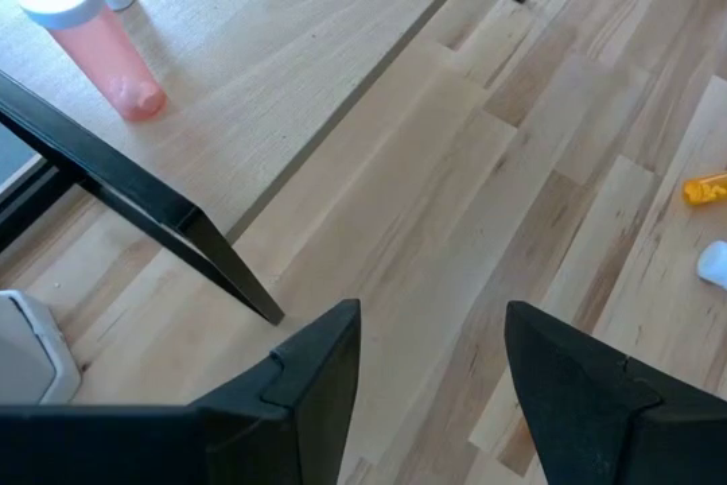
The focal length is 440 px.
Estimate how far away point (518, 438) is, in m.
0.301
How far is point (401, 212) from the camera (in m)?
0.357
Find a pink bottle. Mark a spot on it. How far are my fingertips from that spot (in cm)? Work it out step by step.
Where the fingertips would meet: pixel (441, 322), depth ≈ 11.0 cm
Pink bottle: pixel (98, 57), depth ≈ 16.9 cm
Ahead = object depth − fingertip depth = 16.9 − 11.0 = 5.9 cm
Right of the fingertips ≈ -12.9 cm
Down from the fingertips ≈ -9.3 cm
Straight-line distance = √(ahead² + right² + down²) = √(5.9² + (-12.9)² + (-9.3)²) = 17.0 cm
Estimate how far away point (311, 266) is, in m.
0.336
